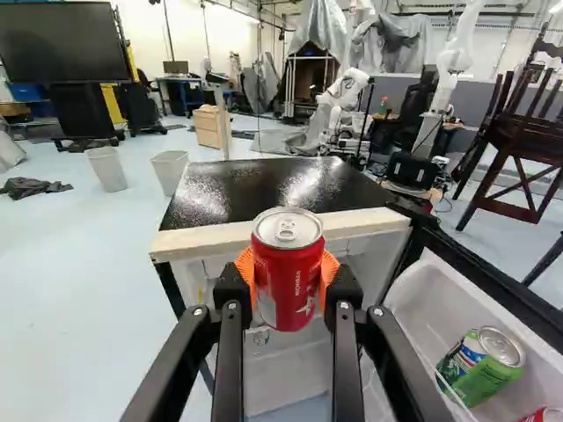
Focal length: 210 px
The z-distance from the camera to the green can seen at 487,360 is 9.5 inches.
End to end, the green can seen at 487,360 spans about 4.1 inches.
